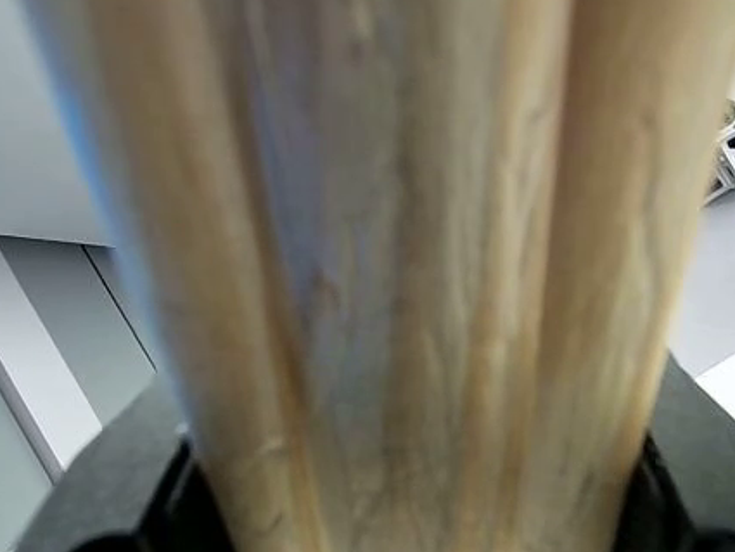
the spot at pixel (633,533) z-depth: 5.8 cm
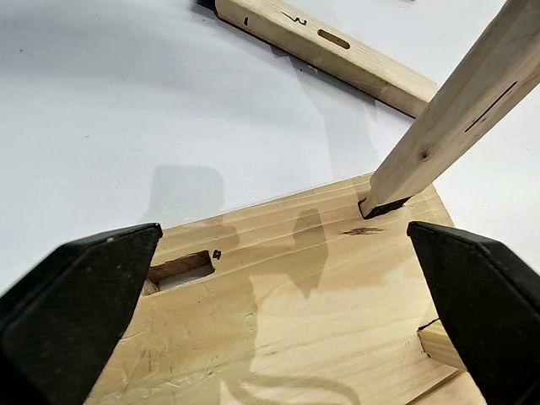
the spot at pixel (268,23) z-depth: 22.3 cm
